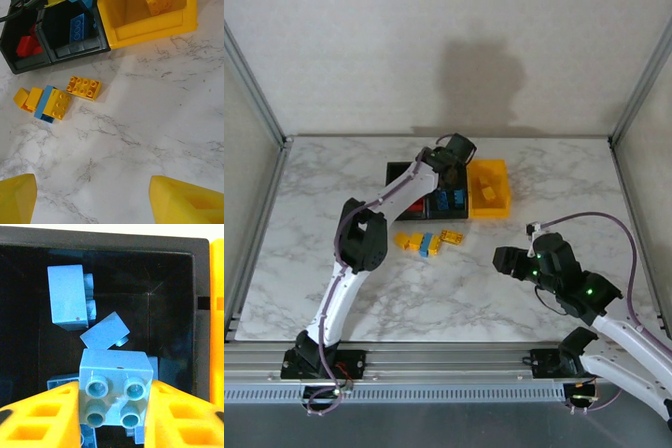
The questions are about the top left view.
Question: How far is the square yellow brick @ <59, 104> from the end effector fingertips? [centimetres] Tell me briefly.
Answer: approx 23.8 cm

Question: how far is the hand from the outer black bin @ <13, 56> at the finger tips
[centimetres] Tell me briefly.
Answer: My estimate: 39.1 cm.

Question: How big is the sideways gap from the hand to the long yellow brick @ <83, 88>, and which way? [centimetres] Tell me briefly.
Answer: 1.7 cm to the left or so.

Question: How far must you still advance to be level with the long yellow brick @ <83, 88>? [centimetres] Tell me briefly.
Answer: Around 22.6 cm to go.

